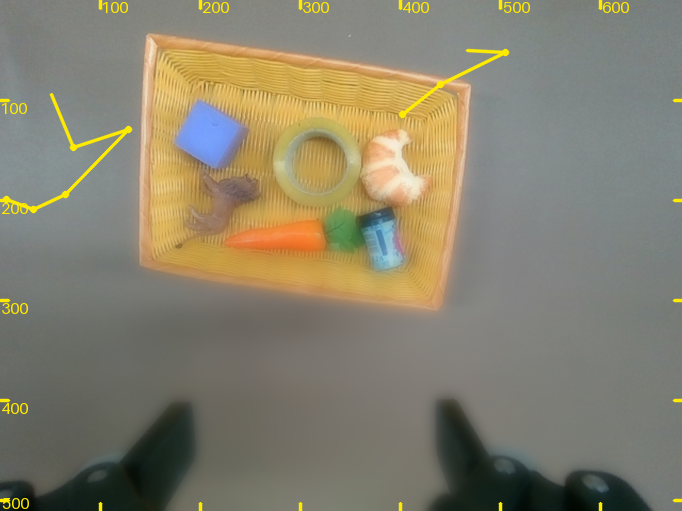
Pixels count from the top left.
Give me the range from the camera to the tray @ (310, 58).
486mm.
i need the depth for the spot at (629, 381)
614mm.
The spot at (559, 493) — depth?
100mm.
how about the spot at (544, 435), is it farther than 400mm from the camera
Yes.
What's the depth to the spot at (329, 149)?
566mm.
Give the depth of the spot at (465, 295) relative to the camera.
596mm.
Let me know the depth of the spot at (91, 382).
616mm.
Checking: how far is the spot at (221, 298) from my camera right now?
597mm.
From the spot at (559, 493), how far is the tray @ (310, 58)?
493mm.
